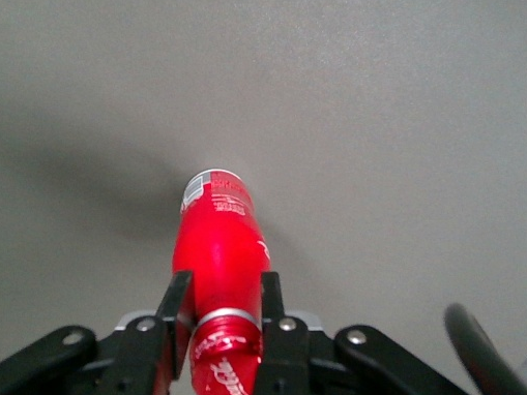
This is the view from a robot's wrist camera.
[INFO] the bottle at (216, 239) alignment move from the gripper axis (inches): 0.2 left and 0.4 up
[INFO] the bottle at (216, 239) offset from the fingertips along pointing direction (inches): 1.2
